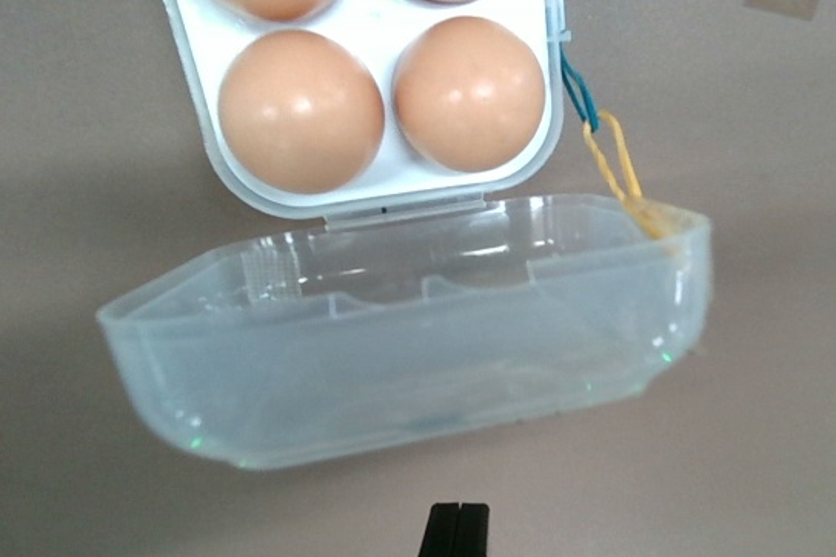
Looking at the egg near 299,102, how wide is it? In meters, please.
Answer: 0.041 m
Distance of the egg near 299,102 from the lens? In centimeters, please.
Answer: 14.7 cm
